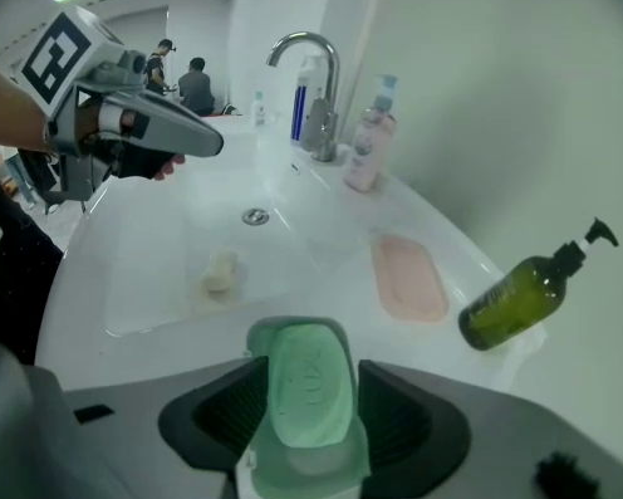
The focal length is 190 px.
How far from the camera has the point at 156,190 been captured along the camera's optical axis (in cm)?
43.7

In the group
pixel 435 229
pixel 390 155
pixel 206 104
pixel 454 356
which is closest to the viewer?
pixel 454 356

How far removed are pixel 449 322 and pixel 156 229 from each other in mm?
562

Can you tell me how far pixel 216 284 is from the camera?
0.921 ft

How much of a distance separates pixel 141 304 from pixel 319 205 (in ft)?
1.184

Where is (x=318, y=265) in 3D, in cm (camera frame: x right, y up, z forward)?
(1.3, -3.1, 36.0)

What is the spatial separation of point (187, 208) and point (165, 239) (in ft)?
0.405

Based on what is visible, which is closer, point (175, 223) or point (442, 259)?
point (442, 259)

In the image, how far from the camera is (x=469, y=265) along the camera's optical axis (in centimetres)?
21.1

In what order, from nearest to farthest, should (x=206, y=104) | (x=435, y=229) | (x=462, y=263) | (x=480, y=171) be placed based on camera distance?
(x=462, y=263) < (x=435, y=229) < (x=480, y=171) < (x=206, y=104)

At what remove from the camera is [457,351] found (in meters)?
0.159

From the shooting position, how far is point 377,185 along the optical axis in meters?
0.331

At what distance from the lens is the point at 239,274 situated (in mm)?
330

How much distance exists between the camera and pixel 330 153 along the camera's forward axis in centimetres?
40.5

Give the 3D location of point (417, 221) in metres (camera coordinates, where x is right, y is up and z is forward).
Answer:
(0.166, 0.046, 0.275)

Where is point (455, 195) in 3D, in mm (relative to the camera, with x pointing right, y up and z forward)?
(336, 133, 379)

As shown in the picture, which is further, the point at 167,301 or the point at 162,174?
the point at 167,301

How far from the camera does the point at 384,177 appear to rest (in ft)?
1.046

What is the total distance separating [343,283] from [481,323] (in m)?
0.163

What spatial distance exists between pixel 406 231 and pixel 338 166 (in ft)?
0.702

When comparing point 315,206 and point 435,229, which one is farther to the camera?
point 315,206

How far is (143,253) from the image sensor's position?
12.25 inches

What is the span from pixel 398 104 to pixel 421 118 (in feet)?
0.288
